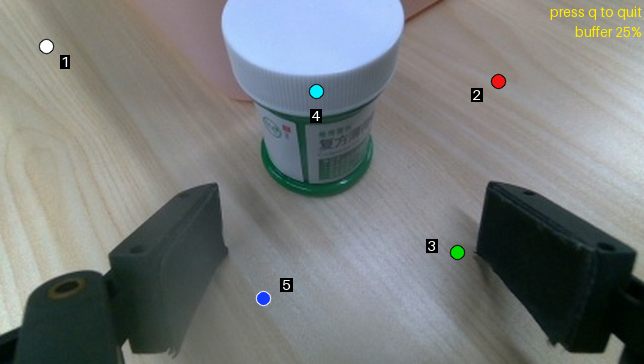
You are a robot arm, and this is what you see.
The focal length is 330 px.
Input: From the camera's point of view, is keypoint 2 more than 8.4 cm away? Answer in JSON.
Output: {"value": true}
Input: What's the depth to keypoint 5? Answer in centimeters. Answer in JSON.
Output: {"value_cm": 9.6}
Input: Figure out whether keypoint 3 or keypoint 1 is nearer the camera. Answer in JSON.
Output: {"value": "keypoint 3"}
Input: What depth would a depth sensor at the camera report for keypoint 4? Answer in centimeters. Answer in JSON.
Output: {"value_cm": 6.7}
